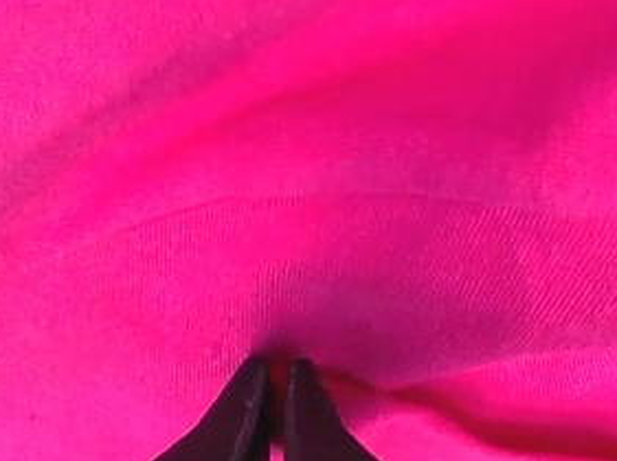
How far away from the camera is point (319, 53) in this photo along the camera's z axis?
123 millimetres

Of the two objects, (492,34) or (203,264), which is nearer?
(492,34)

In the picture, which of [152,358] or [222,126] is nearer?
[222,126]

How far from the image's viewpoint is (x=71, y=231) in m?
0.141

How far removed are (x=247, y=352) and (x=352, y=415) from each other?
23mm

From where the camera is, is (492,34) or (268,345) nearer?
(492,34)

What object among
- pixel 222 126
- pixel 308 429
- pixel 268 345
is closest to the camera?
pixel 308 429

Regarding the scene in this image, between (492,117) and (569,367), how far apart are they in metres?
0.055

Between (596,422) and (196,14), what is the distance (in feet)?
0.340

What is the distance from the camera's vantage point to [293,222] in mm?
137

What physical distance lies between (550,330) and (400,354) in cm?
2.6

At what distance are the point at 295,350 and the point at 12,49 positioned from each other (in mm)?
67

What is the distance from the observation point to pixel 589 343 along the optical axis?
138mm

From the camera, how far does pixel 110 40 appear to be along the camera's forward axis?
122 millimetres

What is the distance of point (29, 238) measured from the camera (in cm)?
14.2

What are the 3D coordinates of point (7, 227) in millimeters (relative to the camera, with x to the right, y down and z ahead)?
(-49, 0, 141)

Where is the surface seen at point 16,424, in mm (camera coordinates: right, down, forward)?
(-57, 38, 166)

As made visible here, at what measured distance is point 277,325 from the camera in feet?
0.483

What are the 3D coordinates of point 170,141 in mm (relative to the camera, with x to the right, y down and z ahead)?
(-21, -13, 131)

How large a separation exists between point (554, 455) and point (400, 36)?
0.285 ft

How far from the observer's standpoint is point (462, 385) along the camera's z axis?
0.508 ft

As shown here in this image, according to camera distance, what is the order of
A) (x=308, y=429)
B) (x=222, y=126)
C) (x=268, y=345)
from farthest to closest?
(x=268, y=345) → (x=222, y=126) → (x=308, y=429)

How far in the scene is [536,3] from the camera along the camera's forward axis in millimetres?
118
